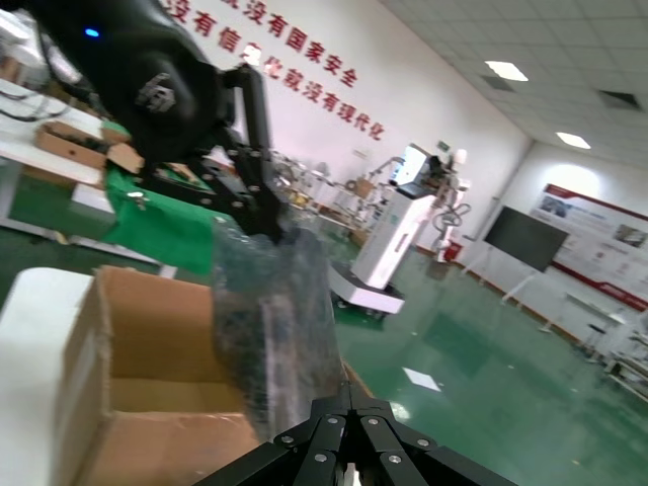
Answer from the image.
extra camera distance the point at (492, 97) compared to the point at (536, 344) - 1.55 metres.
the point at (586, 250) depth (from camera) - 6.14 metres.
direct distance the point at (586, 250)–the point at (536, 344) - 1.95 metres.
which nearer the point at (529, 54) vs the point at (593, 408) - The point at (593, 408).
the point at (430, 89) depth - 6.69 metres.
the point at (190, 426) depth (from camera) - 0.33 metres.
